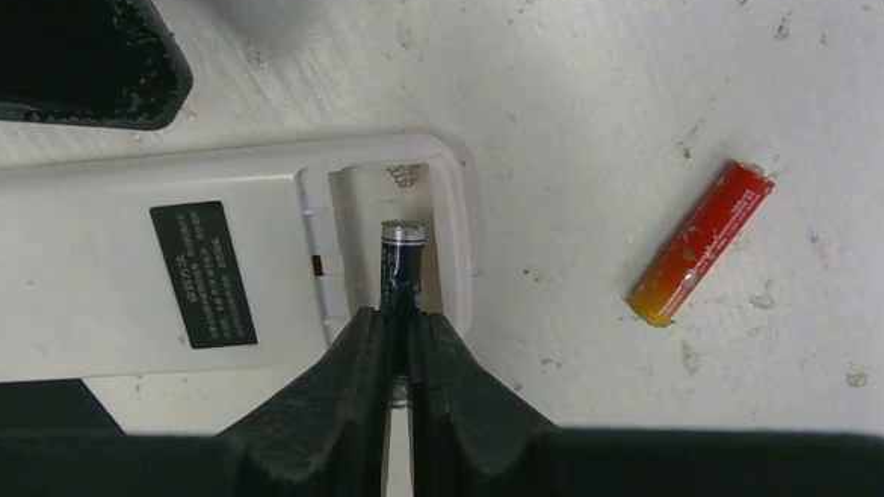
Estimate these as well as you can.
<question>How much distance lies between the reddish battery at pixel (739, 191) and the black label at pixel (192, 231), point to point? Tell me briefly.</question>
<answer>It comes to 12.2 centimetres.</answer>
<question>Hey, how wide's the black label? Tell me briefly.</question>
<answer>Maybe 1.6 centimetres.</answer>
